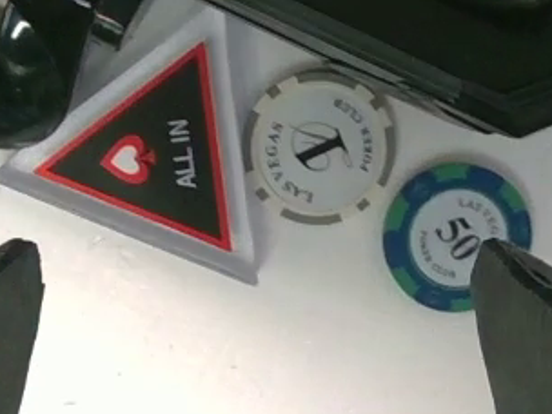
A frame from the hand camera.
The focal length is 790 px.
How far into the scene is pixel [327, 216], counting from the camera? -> 20.8 centimeters.
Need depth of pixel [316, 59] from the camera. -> 20.2 centimeters.
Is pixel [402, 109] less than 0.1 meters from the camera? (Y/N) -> N.
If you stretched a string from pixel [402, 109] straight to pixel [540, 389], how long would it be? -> 10.3 centimeters.
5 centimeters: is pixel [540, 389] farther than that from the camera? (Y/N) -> Y.
